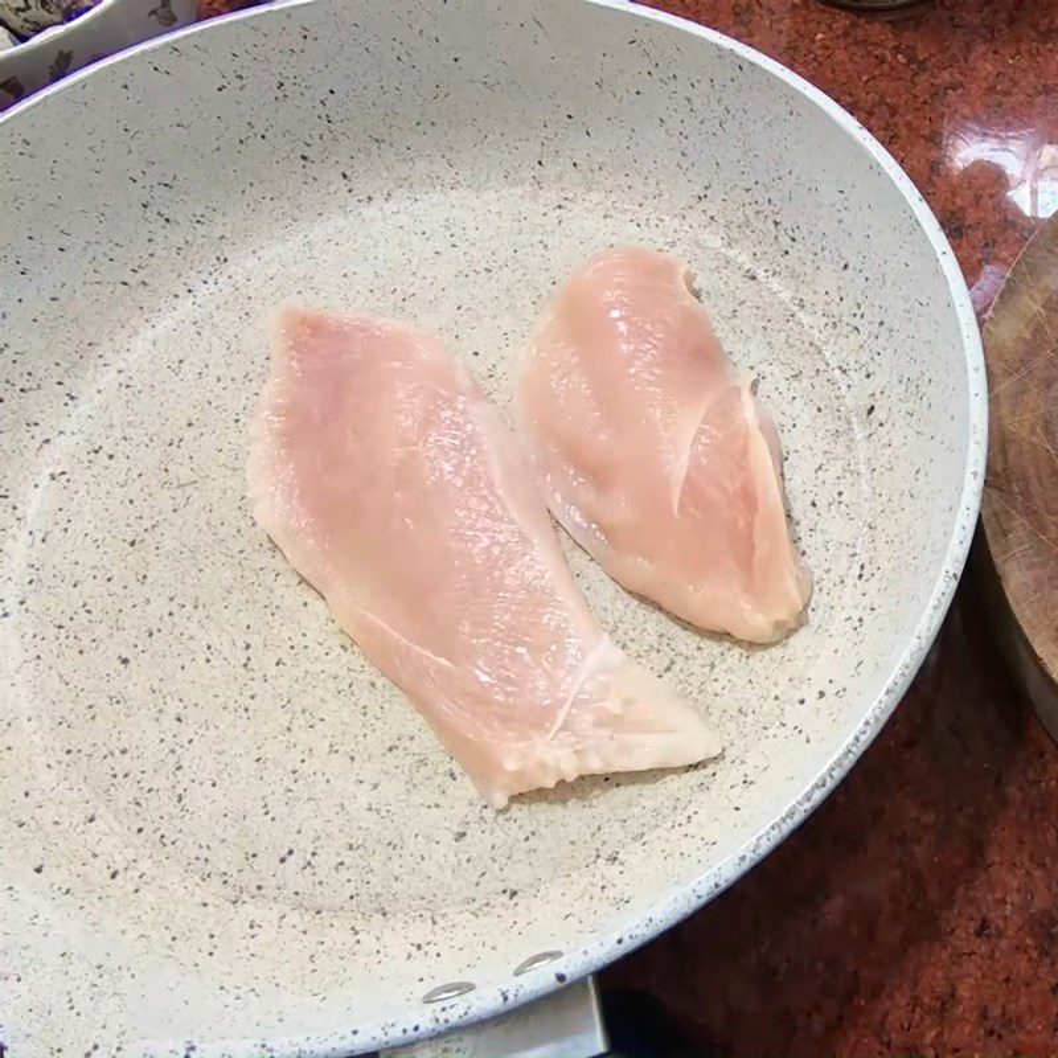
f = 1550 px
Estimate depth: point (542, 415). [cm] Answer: 42.3
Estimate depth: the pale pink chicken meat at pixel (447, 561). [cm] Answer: 40.4
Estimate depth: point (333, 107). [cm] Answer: 45.4
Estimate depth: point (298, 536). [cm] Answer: 41.7
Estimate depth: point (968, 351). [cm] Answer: 37.5
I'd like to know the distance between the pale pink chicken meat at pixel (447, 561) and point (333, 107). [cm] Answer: 14.5
